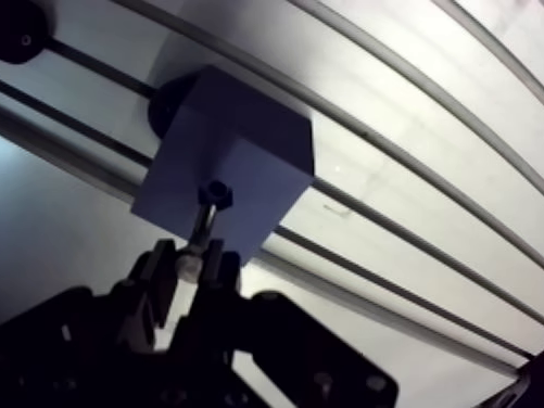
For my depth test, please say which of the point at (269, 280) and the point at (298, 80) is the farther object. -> The point at (269, 280)
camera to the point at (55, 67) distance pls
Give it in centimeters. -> About 24.7 cm
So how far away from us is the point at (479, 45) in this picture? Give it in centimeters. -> About 22.2 cm
